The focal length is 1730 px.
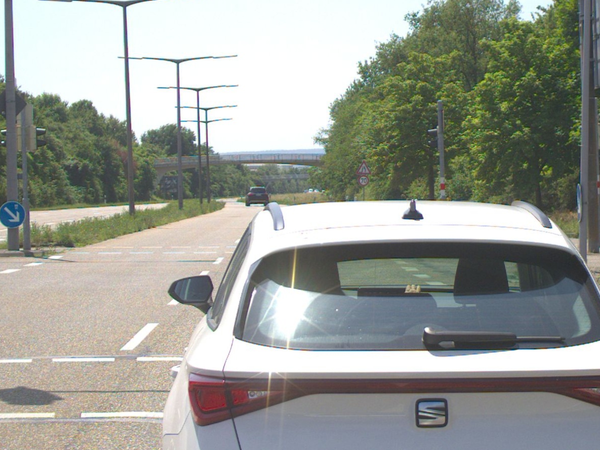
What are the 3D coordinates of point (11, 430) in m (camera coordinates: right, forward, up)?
(-1.81, 10.93, -1.28)

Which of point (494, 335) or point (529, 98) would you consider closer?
point (494, 335)

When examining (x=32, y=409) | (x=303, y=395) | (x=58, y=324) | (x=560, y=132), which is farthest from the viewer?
(x=560, y=132)

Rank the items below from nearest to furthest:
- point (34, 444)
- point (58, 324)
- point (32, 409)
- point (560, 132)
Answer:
point (34, 444)
point (32, 409)
point (58, 324)
point (560, 132)

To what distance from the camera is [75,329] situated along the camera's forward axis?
18182 millimetres

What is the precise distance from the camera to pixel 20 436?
417 inches

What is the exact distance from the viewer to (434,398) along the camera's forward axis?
16.4 ft

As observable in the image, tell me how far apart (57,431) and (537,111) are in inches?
2133

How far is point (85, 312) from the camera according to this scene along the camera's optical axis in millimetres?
20529

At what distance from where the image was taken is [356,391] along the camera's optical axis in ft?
16.4

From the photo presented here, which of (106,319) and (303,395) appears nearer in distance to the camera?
(303,395)

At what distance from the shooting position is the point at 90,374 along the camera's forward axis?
14.1 metres

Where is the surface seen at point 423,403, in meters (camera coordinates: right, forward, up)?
(0.35, 4.95, -0.51)

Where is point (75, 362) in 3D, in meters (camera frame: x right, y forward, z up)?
(-1.93, 14.96, -1.18)

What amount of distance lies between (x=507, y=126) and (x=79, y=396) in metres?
51.4

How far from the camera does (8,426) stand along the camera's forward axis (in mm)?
10959

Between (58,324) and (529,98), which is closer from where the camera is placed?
(58,324)

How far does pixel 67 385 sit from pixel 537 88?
5110 cm

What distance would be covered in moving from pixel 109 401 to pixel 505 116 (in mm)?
51272

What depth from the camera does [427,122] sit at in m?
70.6

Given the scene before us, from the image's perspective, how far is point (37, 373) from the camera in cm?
1402

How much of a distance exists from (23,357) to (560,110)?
4825 centimetres

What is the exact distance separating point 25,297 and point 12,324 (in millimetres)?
4709
